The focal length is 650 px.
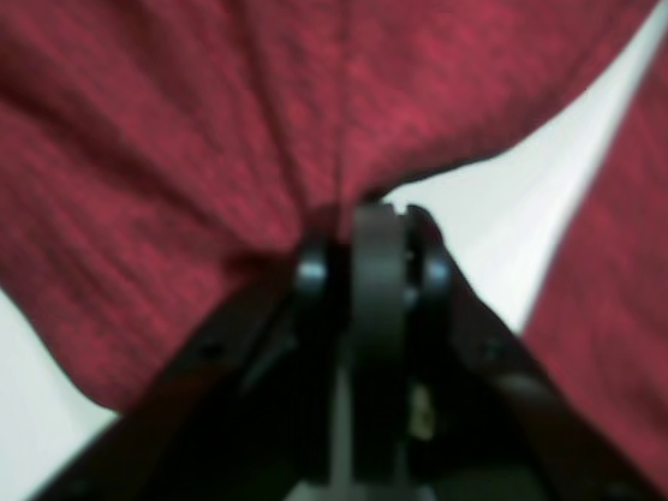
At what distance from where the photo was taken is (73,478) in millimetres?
63

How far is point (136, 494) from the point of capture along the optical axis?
0.201 feet

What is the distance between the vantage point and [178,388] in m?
0.077

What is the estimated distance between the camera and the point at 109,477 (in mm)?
63

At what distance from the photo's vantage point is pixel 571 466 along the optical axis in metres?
0.064

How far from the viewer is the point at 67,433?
11.4 cm

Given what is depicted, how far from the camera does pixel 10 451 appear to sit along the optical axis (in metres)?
0.116
